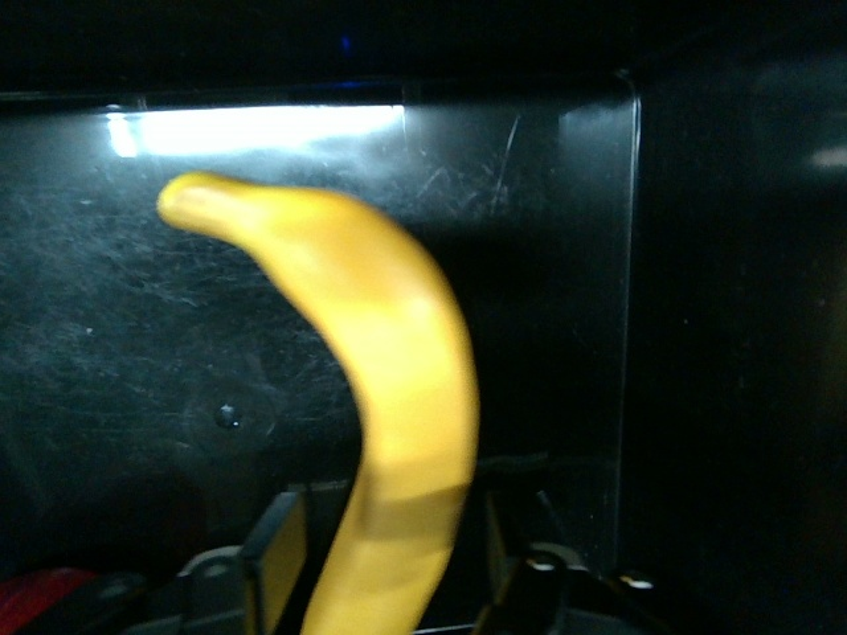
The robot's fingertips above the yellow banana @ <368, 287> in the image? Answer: no
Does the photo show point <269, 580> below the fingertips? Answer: yes
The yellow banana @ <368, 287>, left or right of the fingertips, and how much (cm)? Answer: left 0.5cm
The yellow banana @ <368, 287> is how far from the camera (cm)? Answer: approximately 13.0cm
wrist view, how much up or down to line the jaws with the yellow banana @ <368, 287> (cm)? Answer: up 7.4cm
